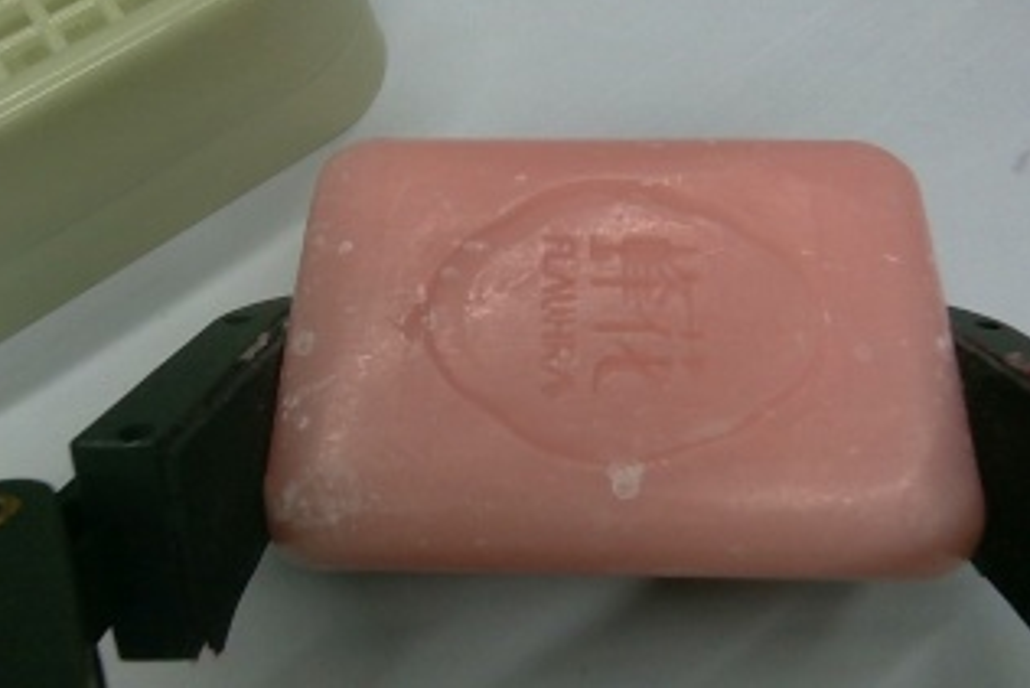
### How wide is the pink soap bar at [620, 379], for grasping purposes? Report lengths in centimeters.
4.7 cm.

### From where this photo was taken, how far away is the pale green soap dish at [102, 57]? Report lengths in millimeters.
90 mm.

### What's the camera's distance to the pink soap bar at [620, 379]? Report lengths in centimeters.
7.2 cm.

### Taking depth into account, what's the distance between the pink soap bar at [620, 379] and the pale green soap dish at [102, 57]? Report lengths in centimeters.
7.8 cm.

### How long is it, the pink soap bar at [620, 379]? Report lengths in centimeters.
7.1 cm.

